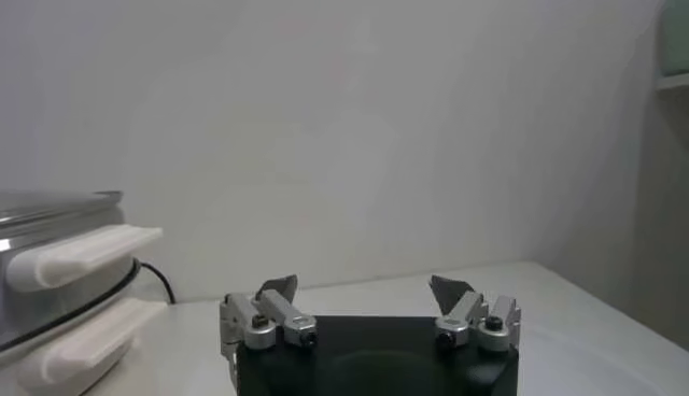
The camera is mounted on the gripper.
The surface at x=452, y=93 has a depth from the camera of 0.579 metres.
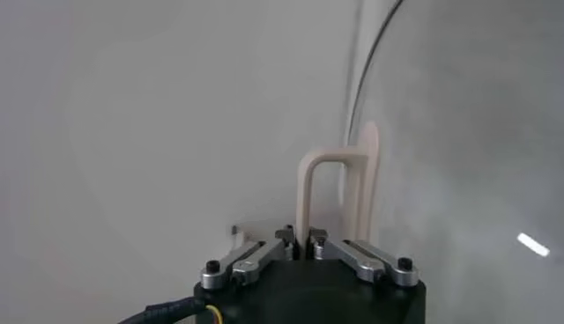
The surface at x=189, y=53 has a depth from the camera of 0.474 metres.
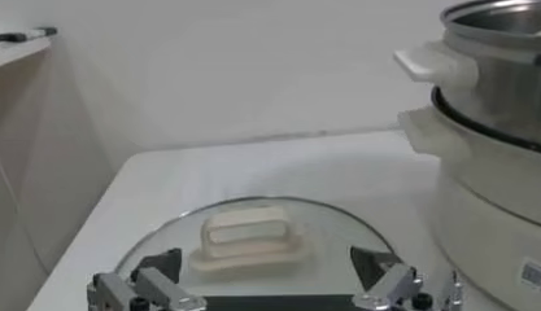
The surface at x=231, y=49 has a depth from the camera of 0.669 metres.
